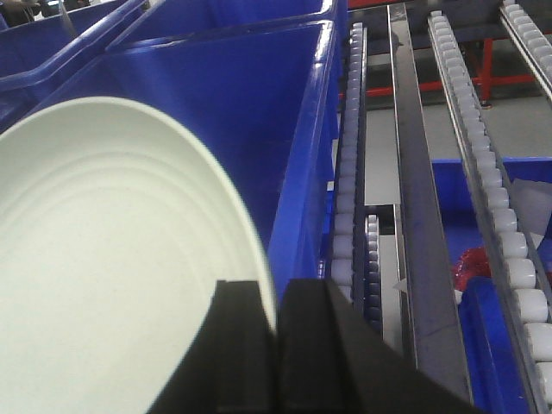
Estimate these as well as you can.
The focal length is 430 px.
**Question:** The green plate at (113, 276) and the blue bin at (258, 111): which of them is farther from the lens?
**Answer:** The blue bin.

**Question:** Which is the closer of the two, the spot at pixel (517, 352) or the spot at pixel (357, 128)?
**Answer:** The spot at pixel (517, 352).

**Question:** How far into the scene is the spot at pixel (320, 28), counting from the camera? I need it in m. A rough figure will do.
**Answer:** Roughly 0.55m.

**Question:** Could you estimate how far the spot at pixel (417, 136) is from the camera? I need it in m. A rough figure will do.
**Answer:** Roughly 0.57m.

